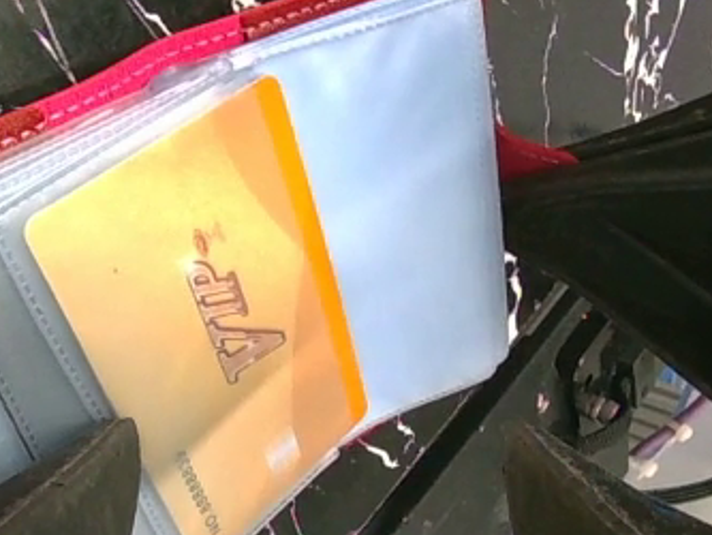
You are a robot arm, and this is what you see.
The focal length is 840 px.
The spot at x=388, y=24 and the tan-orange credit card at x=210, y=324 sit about 6.5 cm from each other.
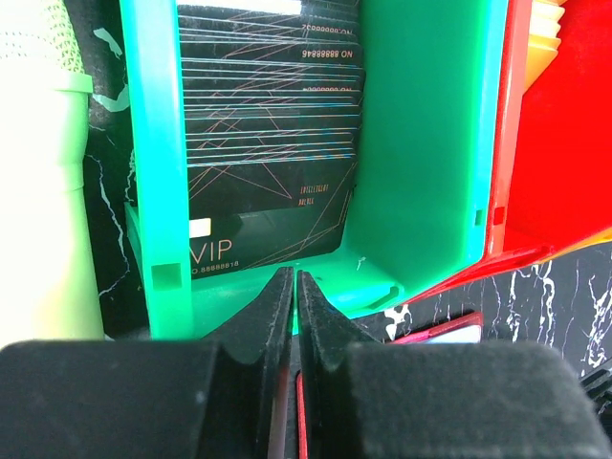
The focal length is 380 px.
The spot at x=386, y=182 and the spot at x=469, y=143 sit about 4.5 cm from each other.
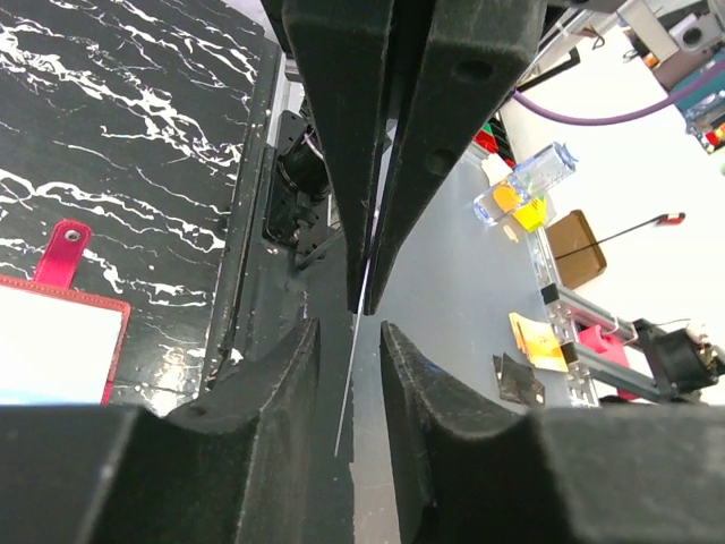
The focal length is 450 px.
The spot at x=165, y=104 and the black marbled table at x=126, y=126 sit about 5.6 cm from each other.
